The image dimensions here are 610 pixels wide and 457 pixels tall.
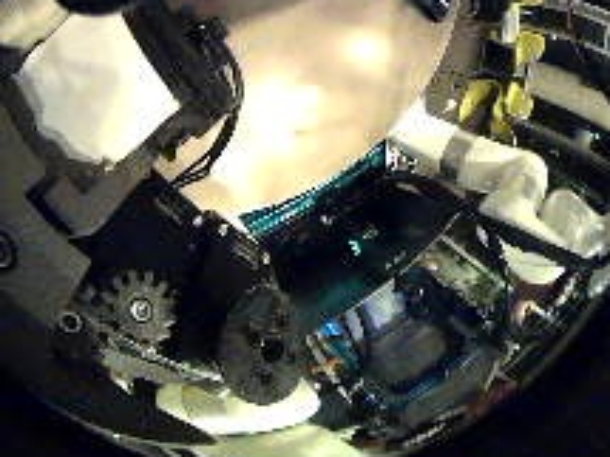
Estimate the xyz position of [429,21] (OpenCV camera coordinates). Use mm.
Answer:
(218, -272, 201)

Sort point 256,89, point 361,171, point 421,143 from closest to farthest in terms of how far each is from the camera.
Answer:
point 256,89 → point 421,143 → point 361,171

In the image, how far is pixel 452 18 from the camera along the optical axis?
0.22 metres

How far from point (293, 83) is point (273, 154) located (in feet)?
0.28

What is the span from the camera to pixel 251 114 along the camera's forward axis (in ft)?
0.61

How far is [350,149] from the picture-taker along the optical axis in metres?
0.30

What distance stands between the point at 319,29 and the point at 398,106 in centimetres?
19.6

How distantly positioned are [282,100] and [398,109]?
0.21 metres

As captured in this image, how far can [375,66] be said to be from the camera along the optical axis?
0.698ft

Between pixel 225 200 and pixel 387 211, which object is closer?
pixel 225 200

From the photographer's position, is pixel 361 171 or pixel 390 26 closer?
pixel 390 26

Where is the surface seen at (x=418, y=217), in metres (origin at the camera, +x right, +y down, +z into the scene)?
(0.231, -0.002, 0.455)

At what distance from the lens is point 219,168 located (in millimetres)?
218

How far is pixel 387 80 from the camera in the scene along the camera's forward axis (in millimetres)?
240

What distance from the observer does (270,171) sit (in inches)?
10.01

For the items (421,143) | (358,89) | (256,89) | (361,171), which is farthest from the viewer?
(361,171)

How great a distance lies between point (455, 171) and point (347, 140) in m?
0.23

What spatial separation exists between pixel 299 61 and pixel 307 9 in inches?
2.09

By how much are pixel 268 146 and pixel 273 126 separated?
2.4cm

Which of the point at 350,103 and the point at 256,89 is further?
the point at 350,103

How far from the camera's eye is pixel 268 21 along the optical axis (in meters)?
0.12

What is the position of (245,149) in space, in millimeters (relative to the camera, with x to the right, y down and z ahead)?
(-62, -78, 213)

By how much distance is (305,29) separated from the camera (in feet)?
0.46
